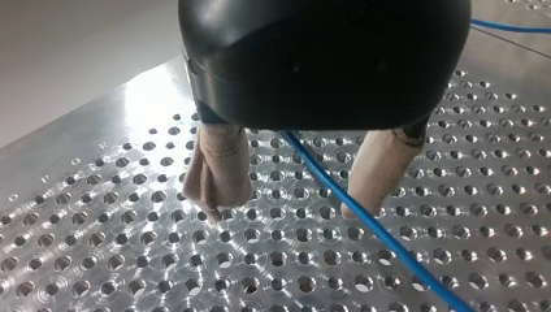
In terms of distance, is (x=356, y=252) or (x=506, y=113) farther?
(x=506, y=113)

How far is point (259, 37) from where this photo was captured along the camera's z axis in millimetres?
76

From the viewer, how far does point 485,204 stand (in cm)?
22.6

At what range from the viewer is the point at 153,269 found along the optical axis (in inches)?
7.97

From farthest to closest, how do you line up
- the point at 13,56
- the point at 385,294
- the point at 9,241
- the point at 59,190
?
the point at 13,56
the point at 59,190
the point at 9,241
the point at 385,294

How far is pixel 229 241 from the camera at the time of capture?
0.213 metres

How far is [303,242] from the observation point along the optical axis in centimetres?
21.2

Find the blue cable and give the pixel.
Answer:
(391, 242)

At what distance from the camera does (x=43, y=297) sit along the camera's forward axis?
0.194m

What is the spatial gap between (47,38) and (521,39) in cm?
41.4

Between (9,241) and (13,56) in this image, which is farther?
(13,56)

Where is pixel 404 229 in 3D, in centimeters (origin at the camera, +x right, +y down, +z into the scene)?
(6.9, 3.4, 21.8)

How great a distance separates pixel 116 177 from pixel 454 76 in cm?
25.5

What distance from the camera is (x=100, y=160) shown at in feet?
0.827

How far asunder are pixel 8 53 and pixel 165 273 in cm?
26.9

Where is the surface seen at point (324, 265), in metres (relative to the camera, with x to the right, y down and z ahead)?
(0.023, 0.050, 0.202)

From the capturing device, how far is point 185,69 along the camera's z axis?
31.4 cm

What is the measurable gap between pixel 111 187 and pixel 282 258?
0.113 m
